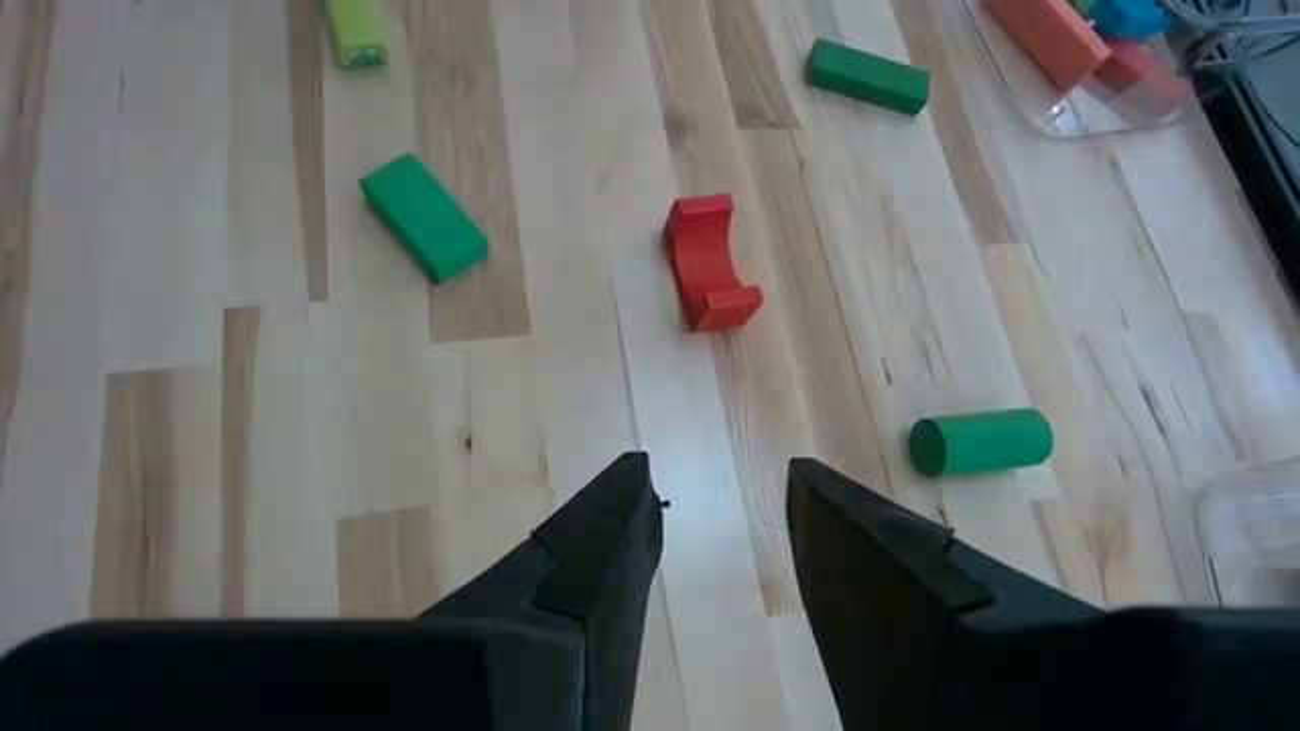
From the camera's view, relative to the green block located at <421, 214>, the light-green cylinder located at <996, 439> is on the right.
To place the orange-red block located at <720, 303> at the green block located at <421, 214>, the robot would have to move it horizontally to the left in the image.
Since the orange-red block located at <720, 303> won't move, the orange block located at <1049, 29> must go to the left in the image to meet it.
